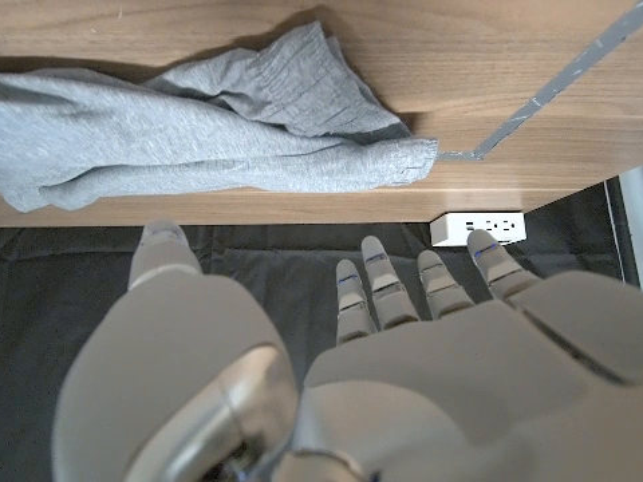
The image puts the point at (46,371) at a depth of 20.1 inches.
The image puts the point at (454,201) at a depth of 18.8 inches.
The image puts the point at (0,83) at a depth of 7.3 inches.
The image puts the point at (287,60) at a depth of 6.7 inches.
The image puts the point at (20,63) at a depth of 7.8 inches.
